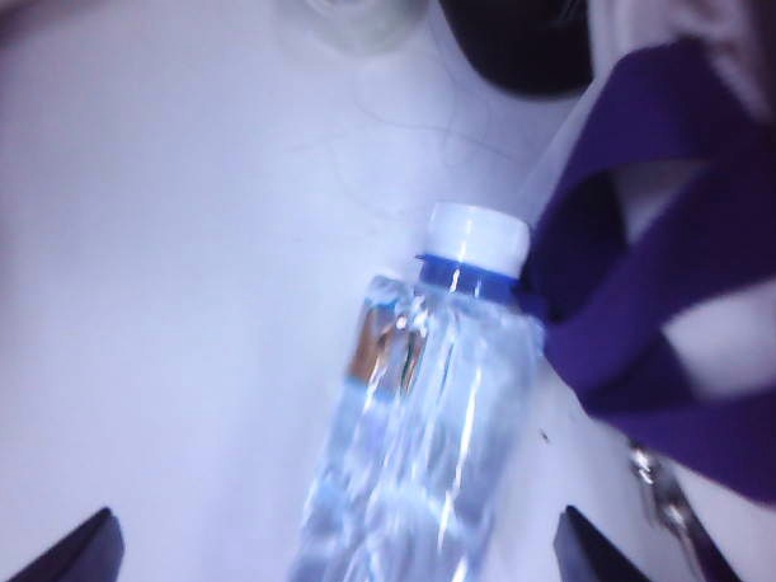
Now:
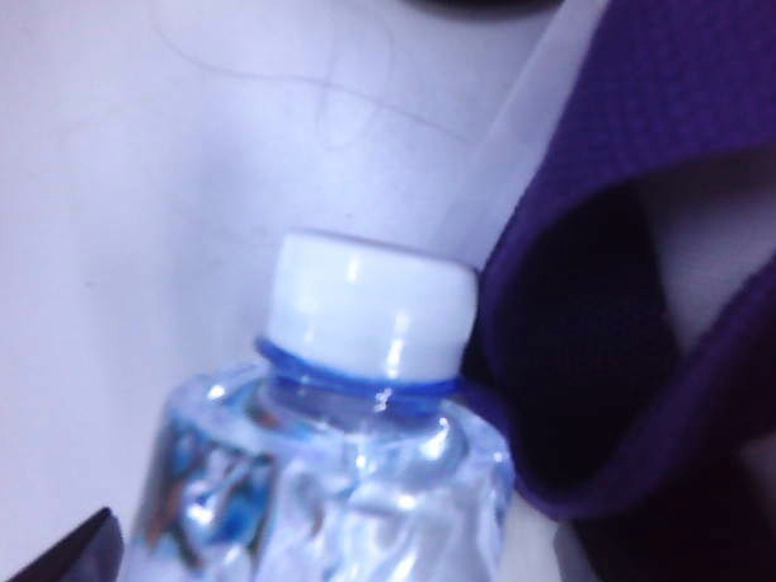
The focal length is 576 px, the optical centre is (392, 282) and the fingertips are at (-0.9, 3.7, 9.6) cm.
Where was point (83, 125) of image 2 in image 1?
[300, 148]
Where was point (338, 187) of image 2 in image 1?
[450, 188]
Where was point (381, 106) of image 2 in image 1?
[478, 145]
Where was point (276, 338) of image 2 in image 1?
[431, 250]
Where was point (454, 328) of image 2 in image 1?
[521, 251]
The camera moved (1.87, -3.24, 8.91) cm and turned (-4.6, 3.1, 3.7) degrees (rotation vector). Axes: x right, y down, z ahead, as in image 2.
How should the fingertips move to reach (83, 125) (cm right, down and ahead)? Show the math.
Match in image 1: (300, 148)
Lens distortion: small
With the camera's turn undone = (300, 148) rotated by (4.6, -3.1, -3.7) degrees = (255, 104)
Disparity in x = 255 - 83 = 172 px
Pixels from centre = 255 - 392 = -137 px
Depth = (focal length · move right - pixels from centre · move ahead) / disparity = (576 · 1.87 - (-137) · 8.91) / 172 = (1077.12 - (-1220.67)) / 172 = 2297.79 / 172 = 13.4 cm
Right of the camera = (x - centre x) · depth / focal length = (83 - 392) · 13.4 / 576 = -7.2 cm
Down from the camera = (y - centre y) · depth / focal length = (125 - 282) · 13.4 / 576 = -3.7 cm
Offset = (right, down, depth) - fingertips = (-7.2, -3.7, 13.4) - (-0.9, 3.7, 9.6) = (-6.3, -7.4, 3.8) cm
Would closing now pinch that exact spot? no
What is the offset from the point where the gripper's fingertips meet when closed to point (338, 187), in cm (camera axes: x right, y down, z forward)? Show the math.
Match in image 1: (450, 188)
Lens distortion: small
With the camera's turn undone = (450, 188) rotated by (4.6, -3.1, -3.7) degrees = (412, 138)
Disparity in x = 412 - 338 = 74 px
Pixels from centre = 412 - 392 = 20 px
Depth = (focal length · move right - pixels from centre · move ahead) / disparity = (576 · 1.87 - 20 · 8.91) / 74 = (1077.12 - 178.2) / 74 = 898.92 / 74 = 12.1 cm
Right of the camera = (x - centre x) · depth / focal length = (338 - 392) · 12.1 / 576 = -1.1 cm
Down from the camera = (y - centre y) · depth / focal length = (187 - 282) · 12.1 / 576 = -2.0 cm
Offset = (right, down, depth) - fingertips = (-1.1, -2.0, 12.1) - (-0.9, 3.7, 9.6) = (-0.2, -5.7, 2.5) cm
Would closing now pinch that exact spot? no
